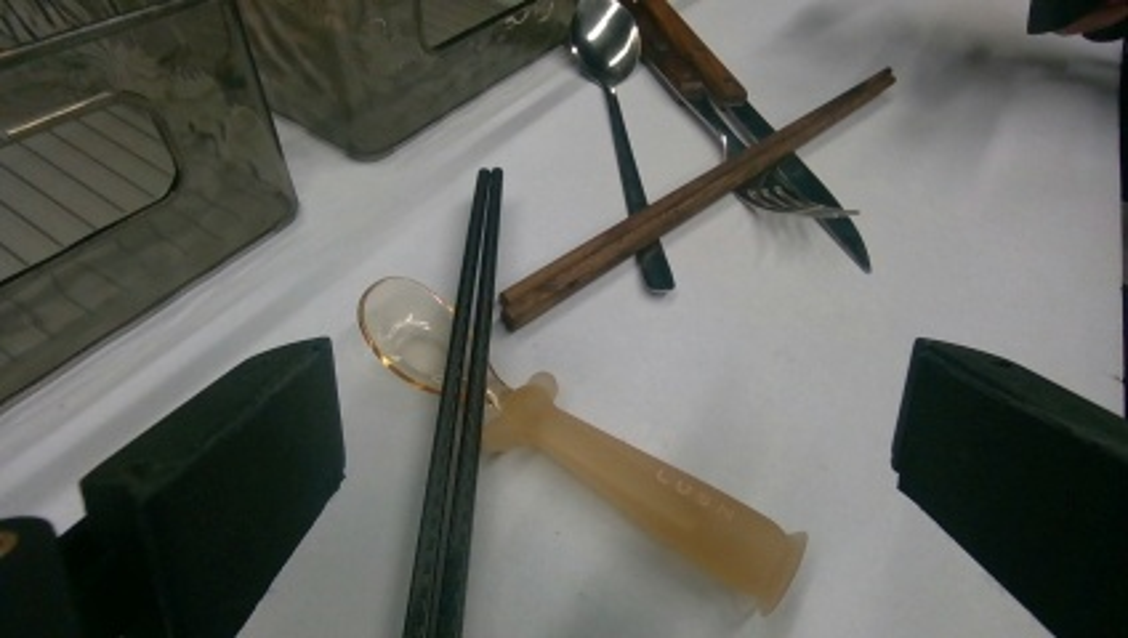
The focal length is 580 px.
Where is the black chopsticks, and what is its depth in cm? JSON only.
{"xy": [458, 400], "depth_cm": 15.2}
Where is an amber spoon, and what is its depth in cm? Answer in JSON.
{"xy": [586, 461], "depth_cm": 14.2}
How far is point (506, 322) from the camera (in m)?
0.18
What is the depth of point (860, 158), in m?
0.26
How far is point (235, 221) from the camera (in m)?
0.18
